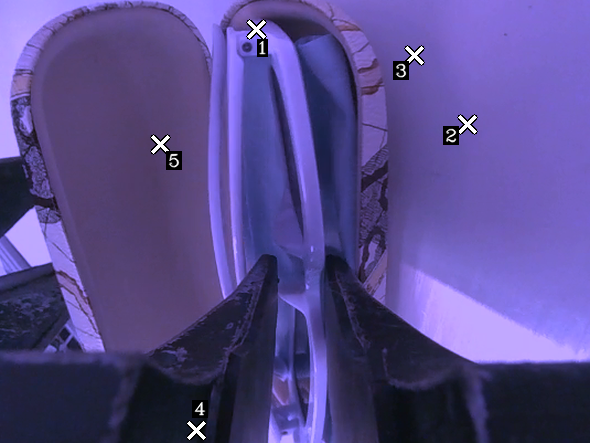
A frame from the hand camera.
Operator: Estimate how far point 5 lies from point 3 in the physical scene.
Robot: Approx. 69 mm
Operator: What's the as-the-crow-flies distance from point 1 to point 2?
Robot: Approx. 55 mm
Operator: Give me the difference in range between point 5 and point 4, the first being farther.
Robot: Approx. 77 mm
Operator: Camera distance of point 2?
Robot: Approx. 111 mm
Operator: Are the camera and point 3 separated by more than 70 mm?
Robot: Yes
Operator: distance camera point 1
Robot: Approx. 110 mm
